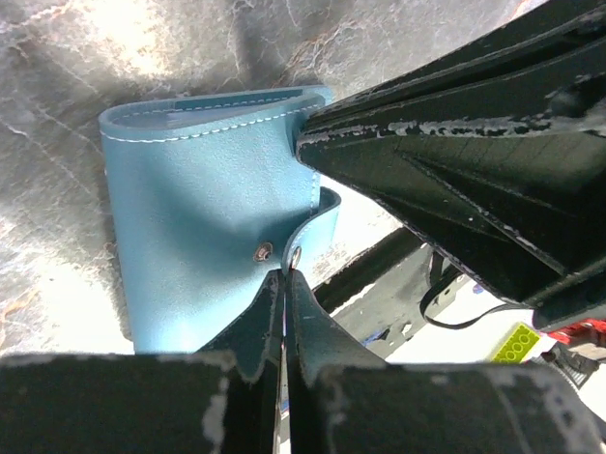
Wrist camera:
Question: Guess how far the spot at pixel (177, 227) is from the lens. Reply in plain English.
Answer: Seen from the camera, the spot at pixel (177, 227) lies at a depth of 12.0 centimeters.

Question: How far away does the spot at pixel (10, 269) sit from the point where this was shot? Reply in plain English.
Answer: The distance between the lens and the spot at pixel (10, 269) is 11.5 centimeters.

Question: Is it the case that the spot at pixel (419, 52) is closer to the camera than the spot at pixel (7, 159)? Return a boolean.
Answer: False

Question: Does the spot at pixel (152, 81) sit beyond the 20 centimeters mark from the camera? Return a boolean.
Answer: False

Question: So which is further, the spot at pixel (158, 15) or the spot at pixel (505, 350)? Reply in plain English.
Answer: Seen from the camera, of the spot at pixel (158, 15) and the spot at pixel (505, 350) the further one is the spot at pixel (505, 350).

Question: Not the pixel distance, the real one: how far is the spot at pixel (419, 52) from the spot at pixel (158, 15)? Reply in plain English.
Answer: The segment joining the spot at pixel (419, 52) and the spot at pixel (158, 15) has a length of 10.6 centimeters.

